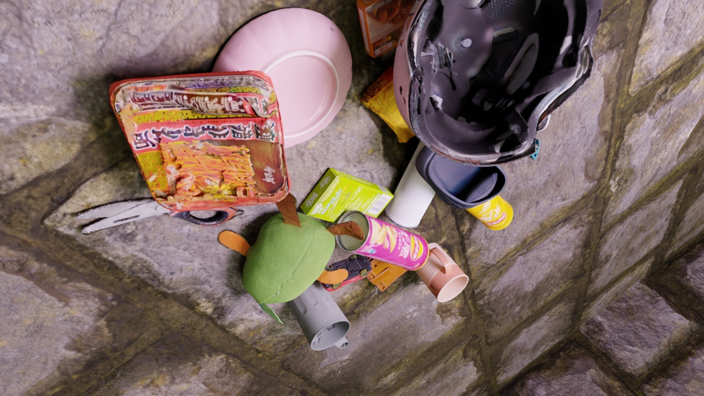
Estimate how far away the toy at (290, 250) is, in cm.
79.6
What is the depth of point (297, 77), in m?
0.61
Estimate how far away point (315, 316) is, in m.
0.94
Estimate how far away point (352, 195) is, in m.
0.83
